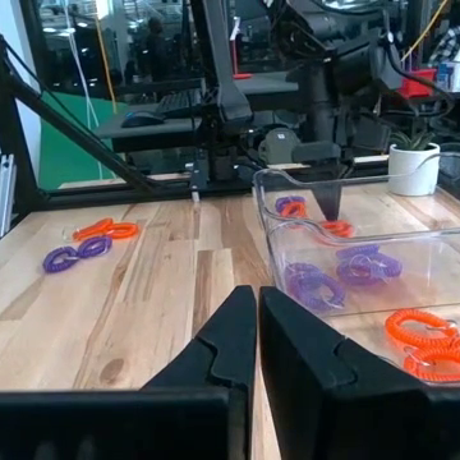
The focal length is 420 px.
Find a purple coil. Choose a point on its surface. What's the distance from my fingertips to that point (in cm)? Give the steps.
Where the fingertips would meet: at (260, 303), depth: about 10.9 cm
Purple coil: at (63, 257), depth: about 55.9 cm
Forward = object depth - fingertip depth = 55.9 - 10.9 = 45.0 cm
Right of the fingertips: about -22.1 cm
Down from the fingertips: about 1.5 cm
Distance = sqrt(forward^2 + right^2 + down^2) = sqrt(45.0^2 + (-22.1)^2 + 1.5^2) = 50.2 cm
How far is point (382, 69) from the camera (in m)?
0.494
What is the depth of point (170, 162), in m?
0.967
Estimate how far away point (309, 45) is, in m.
0.525
